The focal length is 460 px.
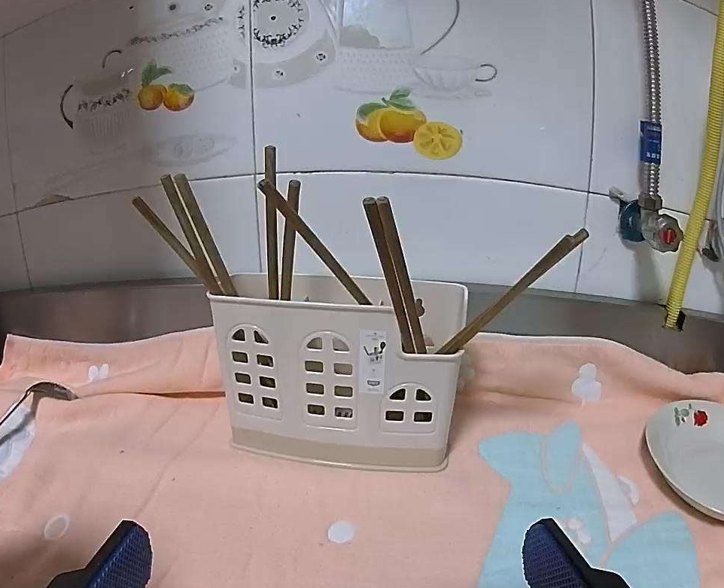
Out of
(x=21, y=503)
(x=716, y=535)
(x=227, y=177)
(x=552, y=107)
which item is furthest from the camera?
(x=227, y=177)

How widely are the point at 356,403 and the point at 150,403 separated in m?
0.234

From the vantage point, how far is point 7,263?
494mm

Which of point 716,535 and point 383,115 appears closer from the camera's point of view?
point 716,535

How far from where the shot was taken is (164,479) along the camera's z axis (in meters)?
0.334

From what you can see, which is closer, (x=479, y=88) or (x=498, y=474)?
(x=498, y=474)

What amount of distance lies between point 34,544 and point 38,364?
0.305m

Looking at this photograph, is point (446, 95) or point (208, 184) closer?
point (446, 95)

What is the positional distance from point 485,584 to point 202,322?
36.9 cm

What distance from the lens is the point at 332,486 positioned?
1.123 ft

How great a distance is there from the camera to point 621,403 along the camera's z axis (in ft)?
1.422

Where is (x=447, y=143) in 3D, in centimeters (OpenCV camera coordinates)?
(8.1, -14.6, 42.4)

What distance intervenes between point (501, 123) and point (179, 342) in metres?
0.392

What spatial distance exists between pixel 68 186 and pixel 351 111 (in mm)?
330

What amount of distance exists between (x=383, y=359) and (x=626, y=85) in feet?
1.222

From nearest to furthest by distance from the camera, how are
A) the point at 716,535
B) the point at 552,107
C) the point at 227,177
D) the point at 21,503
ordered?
1. the point at 716,535
2. the point at 21,503
3. the point at 552,107
4. the point at 227,177

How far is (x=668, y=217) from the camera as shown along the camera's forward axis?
0.356m

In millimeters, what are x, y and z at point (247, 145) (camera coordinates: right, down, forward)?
(-110, -152, 438)

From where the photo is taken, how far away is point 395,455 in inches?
14.11

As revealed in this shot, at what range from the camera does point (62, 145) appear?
441mm

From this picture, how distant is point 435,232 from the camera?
45.4 centimetres

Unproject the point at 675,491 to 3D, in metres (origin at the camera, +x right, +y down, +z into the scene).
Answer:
(0.276, 0.151, 0.307)

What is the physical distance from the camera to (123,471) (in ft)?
1.110
